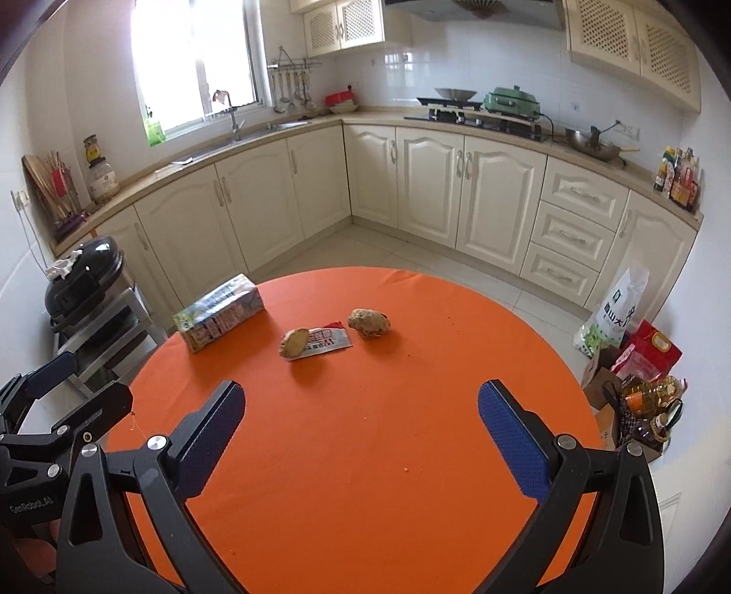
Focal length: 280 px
Query: Is there a milk carton in this image?
Result: Yes.
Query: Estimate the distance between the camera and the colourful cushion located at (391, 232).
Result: Not found.
Query: Figure out whether the surface at (386, 398) or the surface at (401, 449) is nearer the camera.
Result: The surface at (401, 449).
